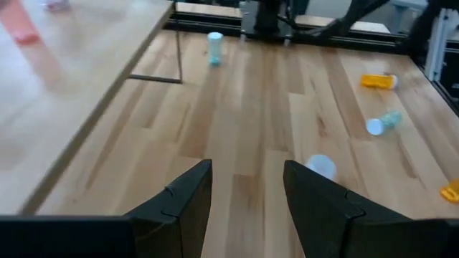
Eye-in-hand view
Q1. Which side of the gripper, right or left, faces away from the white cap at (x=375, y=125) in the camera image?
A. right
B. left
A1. B

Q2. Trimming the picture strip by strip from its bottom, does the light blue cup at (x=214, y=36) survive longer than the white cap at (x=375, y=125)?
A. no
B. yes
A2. B

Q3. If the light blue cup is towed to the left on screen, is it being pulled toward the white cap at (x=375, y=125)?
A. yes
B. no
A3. B

